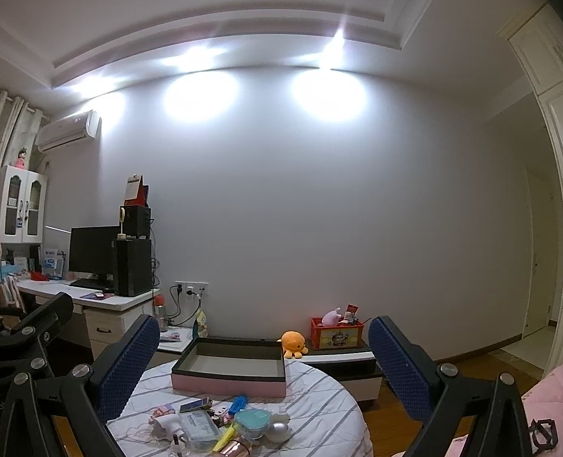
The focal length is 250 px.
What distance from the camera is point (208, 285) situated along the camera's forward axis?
1636 mm

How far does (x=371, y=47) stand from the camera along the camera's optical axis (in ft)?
4.815

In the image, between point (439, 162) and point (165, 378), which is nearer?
point (165, 378)

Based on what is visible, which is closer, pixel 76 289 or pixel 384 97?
pixel 76 289

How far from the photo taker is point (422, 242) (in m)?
1.725

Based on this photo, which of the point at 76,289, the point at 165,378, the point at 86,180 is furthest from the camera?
the point at 86,180

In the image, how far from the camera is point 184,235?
1.655 metres

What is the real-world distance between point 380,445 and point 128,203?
2.090m

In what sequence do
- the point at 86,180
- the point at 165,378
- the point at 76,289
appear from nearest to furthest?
1. the point at 165,378
2. the point at 76,289
3. the point at 86,180

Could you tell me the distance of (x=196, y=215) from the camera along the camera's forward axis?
1.668 meters

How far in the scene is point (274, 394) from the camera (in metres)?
0.484

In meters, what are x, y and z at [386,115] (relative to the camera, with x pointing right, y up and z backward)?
(0.879, 0.943, -1.791)

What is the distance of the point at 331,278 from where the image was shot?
1676 mm

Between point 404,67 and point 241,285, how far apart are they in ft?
7.265

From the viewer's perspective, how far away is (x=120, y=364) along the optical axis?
0.218ft

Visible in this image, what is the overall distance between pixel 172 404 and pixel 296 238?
1357mm

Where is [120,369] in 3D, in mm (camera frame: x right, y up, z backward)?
(-57, -50, -65)

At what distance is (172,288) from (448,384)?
1.802m

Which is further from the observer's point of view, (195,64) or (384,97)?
(384,97)

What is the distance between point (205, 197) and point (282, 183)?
53.9 centimetres

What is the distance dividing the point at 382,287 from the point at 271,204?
0.994 metres

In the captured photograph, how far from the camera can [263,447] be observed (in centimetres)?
30.8

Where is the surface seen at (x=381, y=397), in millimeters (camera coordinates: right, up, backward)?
(722, -1146, -1345)
